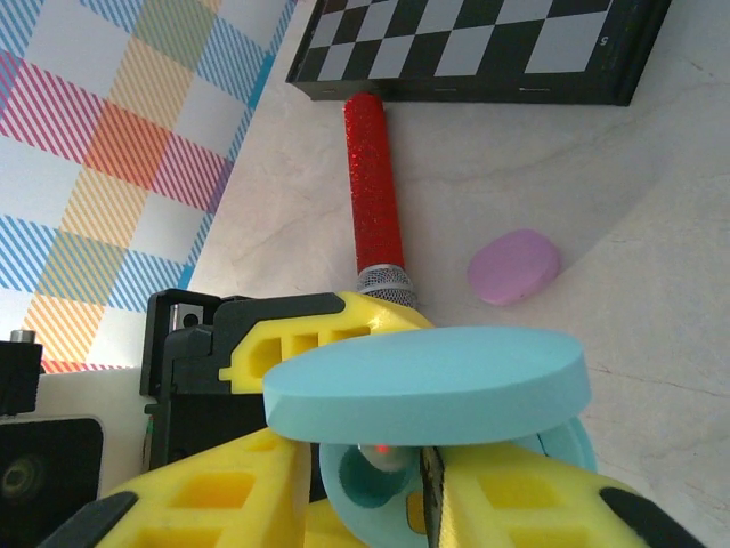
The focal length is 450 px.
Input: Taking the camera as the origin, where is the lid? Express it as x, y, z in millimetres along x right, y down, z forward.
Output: (10, 16, 66)
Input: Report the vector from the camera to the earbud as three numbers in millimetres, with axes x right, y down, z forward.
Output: (6, 39, 95)
